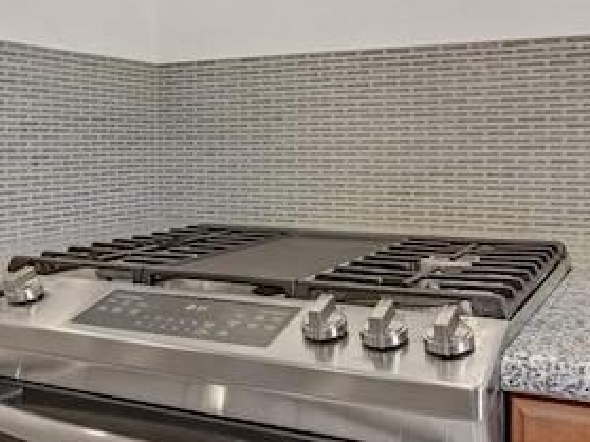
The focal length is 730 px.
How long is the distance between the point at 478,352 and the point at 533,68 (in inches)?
37.7

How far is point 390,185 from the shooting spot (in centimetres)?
168

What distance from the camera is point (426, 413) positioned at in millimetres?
720

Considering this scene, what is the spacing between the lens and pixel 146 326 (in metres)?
0.91

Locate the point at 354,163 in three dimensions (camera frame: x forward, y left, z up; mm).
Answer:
(1718, -140, 138)

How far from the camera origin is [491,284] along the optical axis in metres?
0.92

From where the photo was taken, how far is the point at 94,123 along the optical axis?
5.86 feet

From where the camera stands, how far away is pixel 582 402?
0.73 meters

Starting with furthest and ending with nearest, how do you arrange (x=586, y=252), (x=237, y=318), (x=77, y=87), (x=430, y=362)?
(x=77, y=87) → (x=586, y=252) → (x=237, y=318) → (x=430, y=362)

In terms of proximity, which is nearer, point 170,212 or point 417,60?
point 417,60

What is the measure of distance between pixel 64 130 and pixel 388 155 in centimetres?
76

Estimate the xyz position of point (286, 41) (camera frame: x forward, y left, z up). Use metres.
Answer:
(1.78, 0.02, 0.45)

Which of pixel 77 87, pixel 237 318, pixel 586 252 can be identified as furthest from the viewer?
pixel 77 87

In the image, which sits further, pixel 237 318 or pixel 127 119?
pixel 127 119

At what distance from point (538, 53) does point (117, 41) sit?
1.03 meters

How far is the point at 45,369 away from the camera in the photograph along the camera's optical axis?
3.18 feet

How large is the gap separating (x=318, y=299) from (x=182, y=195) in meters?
1.12

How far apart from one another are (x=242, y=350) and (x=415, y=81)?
100 cm

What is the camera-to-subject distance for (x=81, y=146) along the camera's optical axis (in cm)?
176

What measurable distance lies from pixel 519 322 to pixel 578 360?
108 mm

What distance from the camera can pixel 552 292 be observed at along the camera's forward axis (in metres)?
1.05

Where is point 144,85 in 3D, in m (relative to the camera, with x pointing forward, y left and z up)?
(1.93, 0.40, 0.37)

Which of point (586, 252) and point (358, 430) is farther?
point (586, 252)
